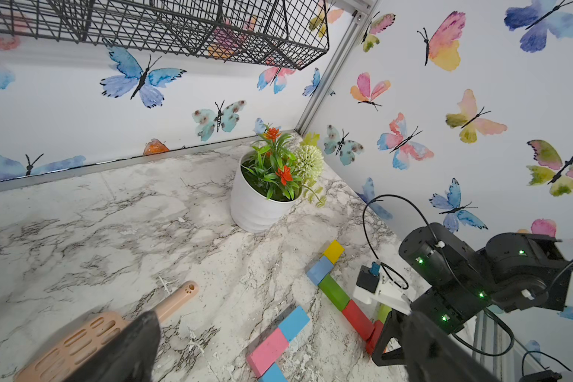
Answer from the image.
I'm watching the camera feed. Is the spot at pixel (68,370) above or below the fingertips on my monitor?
below
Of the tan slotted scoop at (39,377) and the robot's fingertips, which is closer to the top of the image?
the robot's fingertips
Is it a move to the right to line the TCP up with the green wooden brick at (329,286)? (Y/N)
Y
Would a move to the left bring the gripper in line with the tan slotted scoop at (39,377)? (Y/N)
Y
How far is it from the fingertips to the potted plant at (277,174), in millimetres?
319
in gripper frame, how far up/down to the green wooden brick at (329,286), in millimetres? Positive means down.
302
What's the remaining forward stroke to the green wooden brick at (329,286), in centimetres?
28.2
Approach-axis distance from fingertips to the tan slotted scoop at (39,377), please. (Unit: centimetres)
7.7
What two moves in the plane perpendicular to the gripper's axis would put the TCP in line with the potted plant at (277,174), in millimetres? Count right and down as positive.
-3, 90
